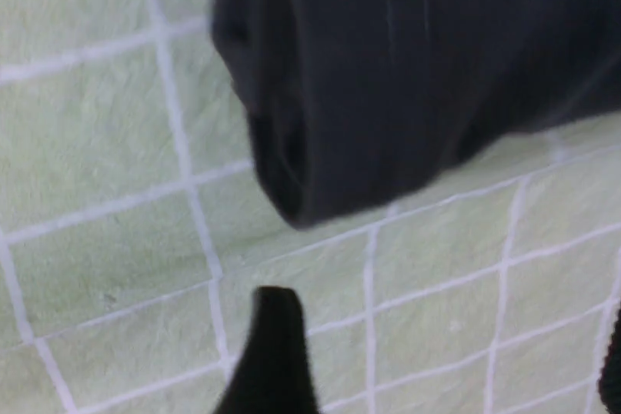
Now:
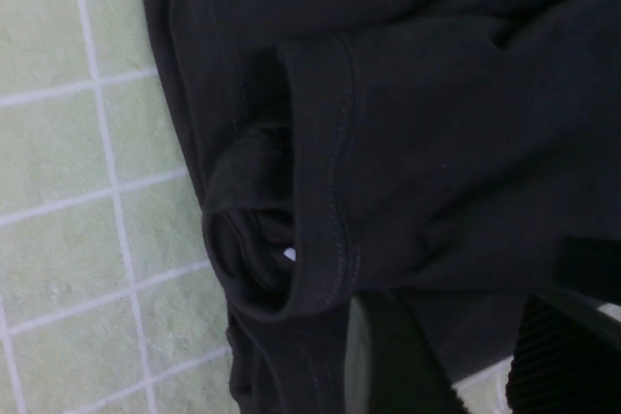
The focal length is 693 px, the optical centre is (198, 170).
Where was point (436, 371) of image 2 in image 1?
on the gripper
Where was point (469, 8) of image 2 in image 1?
out of view
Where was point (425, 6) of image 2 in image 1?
out of view
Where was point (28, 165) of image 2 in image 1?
out of view
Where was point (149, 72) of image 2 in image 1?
out of view
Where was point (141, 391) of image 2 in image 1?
[140, 52]
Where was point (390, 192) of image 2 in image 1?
out of view
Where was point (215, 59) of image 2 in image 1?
out of view
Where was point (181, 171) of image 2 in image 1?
out of view
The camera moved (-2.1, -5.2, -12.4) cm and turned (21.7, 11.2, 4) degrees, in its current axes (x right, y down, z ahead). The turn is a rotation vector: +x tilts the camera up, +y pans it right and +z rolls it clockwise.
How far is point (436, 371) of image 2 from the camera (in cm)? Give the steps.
Match in image 1: it moves with the camera, so can't triangulate
Depth by eye: about 9.3 cm
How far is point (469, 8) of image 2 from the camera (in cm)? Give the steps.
Match in image 1: out of view, so can't triangulate
Depth by eye: about 29.2 cm
